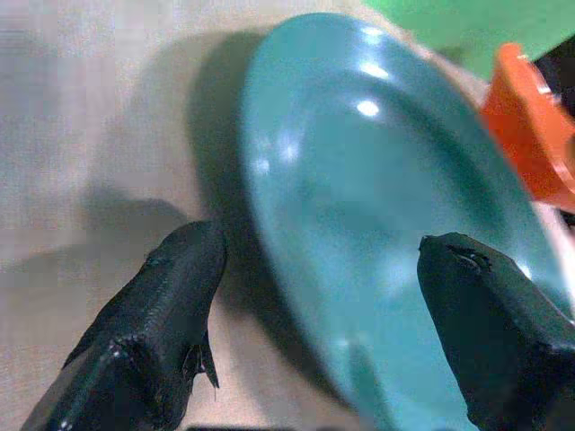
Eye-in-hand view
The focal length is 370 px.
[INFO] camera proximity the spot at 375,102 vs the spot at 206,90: The spot at 206,90.
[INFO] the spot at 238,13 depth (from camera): 18.8 centimeters.
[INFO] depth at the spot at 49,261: 9.5 centimeters.
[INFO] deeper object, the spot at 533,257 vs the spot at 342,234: The spot at 533,257.
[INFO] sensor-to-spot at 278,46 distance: 14.6 centimeters.
